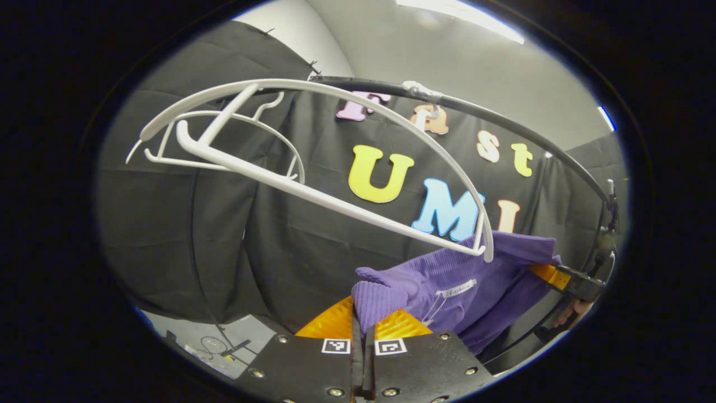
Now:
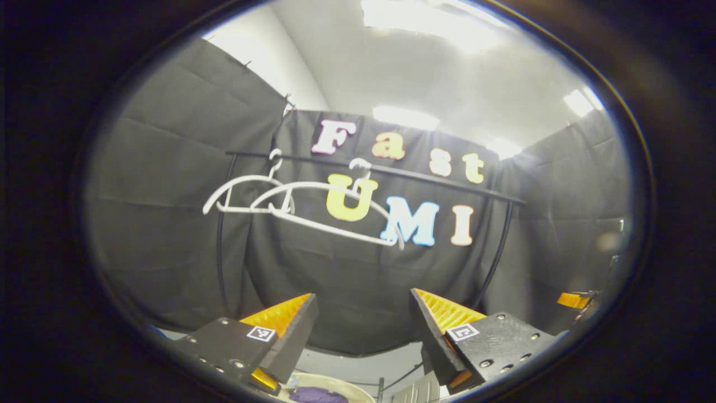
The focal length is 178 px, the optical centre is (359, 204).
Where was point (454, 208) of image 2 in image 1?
[500, 202]
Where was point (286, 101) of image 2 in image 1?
[310, 67]
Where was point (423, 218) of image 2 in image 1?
[465, 210]
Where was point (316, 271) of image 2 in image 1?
[326, 262]
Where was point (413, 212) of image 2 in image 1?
[454, 201]
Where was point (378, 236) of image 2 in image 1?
[409, 225]
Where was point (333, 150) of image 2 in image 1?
[362, 117]
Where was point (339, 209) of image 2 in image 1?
[364, 187]
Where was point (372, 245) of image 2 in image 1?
[400, 237]
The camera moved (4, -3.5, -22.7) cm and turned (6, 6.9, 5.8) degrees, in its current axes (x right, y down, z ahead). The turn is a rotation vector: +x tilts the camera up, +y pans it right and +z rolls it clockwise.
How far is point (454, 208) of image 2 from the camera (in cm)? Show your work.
In image 1: (500, 202)
Lens distortion: too large to triangulate
Estimated depth ≈ 108.3 cm
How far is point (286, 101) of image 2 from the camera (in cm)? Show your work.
In image 1: (310, 67)
Lens distortion: too large to triangulate
Estimated depth ≈ 128.7 cm
